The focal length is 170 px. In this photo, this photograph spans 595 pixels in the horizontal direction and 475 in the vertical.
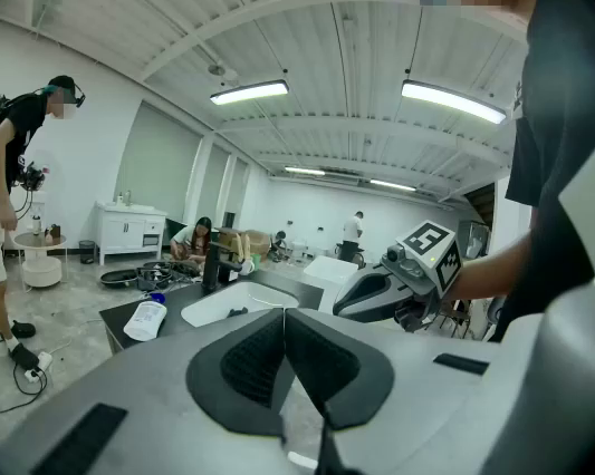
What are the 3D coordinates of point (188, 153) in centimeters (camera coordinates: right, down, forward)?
(-227.5, -176.3, 285.5)

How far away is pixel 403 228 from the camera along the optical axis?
442.2 cm

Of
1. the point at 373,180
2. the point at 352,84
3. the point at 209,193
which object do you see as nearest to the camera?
the point at 352,84

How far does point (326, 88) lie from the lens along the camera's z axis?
174.3 centimetres

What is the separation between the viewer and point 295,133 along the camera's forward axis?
3.082 meters

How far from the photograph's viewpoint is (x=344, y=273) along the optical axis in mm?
2194

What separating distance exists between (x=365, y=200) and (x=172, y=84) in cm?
510.2

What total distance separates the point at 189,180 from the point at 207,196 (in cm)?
64.5

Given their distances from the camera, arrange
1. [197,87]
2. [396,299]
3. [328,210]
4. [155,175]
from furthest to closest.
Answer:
1. [328,210]
2. [155,175]
3. [197,87]
4. [396,299]

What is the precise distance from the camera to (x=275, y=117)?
2632mm

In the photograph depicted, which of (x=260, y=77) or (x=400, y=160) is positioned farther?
(x=400, y=160)

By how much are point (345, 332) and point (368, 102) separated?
2727mm

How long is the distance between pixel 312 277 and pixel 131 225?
2.543 metres

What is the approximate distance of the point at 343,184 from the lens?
464.3 cm

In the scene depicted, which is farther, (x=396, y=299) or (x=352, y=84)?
(x=352, y=84)

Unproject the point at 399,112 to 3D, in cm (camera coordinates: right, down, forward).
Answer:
(145.5, -170.2, 182.3)

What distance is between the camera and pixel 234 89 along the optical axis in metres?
1.586

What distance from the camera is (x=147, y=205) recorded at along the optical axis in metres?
2.307

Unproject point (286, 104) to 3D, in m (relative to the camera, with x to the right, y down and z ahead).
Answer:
(-0.138, -2.127, 2.235)

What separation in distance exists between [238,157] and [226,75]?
10.104ft

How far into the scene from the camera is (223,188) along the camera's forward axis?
4.087 m

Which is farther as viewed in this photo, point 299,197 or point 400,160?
point 299,197

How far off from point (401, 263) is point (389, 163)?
4.220 metres
